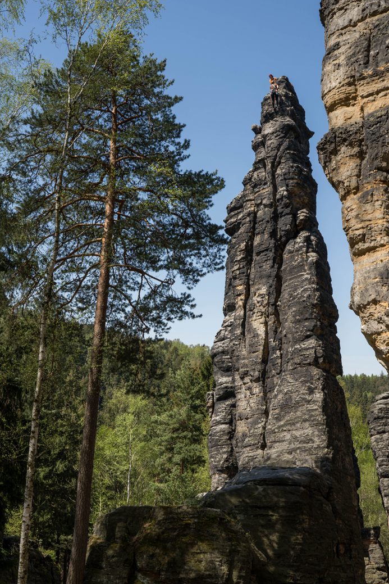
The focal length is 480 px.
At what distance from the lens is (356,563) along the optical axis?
11867 millimetres

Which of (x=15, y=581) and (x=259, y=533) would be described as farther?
(x=15, y=581)

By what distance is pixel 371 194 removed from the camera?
6207mm

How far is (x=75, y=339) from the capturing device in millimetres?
14451

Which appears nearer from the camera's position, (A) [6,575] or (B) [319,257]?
(A) [6,575]

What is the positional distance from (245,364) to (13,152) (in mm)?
14850

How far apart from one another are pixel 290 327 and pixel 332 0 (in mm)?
16287

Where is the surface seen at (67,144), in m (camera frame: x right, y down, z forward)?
(-3.30, -3.84, 12.56)

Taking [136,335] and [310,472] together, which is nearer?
[310,472]

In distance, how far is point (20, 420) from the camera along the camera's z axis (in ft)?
46.2

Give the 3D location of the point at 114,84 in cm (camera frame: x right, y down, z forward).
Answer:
(-241, -623, 1447)

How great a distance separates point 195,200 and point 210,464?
14.8 m

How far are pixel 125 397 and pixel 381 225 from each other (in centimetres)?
4953

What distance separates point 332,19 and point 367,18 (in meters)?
0.62

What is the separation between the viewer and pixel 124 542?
27.4 ft

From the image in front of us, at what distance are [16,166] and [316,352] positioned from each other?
13901 millimetres

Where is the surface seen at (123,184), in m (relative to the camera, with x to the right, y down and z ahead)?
(-2.05, -3.11, 13.99)

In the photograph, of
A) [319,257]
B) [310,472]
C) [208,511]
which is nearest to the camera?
[208,511]

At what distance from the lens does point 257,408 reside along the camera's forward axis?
22553 millimetres

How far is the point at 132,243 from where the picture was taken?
587 inches

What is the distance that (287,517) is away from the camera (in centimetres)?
920

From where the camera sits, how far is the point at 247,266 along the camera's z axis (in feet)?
86.5

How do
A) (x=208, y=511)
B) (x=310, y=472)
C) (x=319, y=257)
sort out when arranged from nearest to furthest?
(x=208, y=511), (x=310, y=472), (x=319, y=257)
